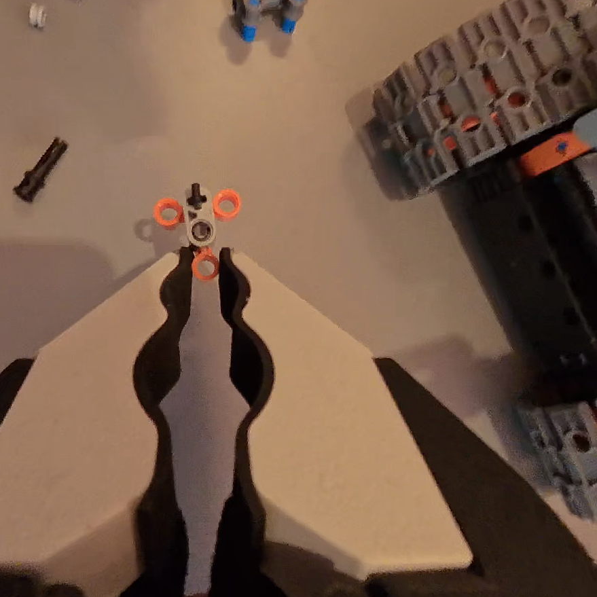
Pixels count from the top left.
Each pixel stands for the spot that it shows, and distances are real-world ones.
Input: how far between the point at [31, 394] and the point at [288, 447]
Output: The distance is about 4.1 cm.
Input: For this photo, is the point at [149, 552] or the point at [523, 125] closer to the camera?
Output: the point at [149, 552]
Input: Which one's further back, the point at [432, 487] or the point at [249, 385]?
Output: The point at [249, 385] is further.
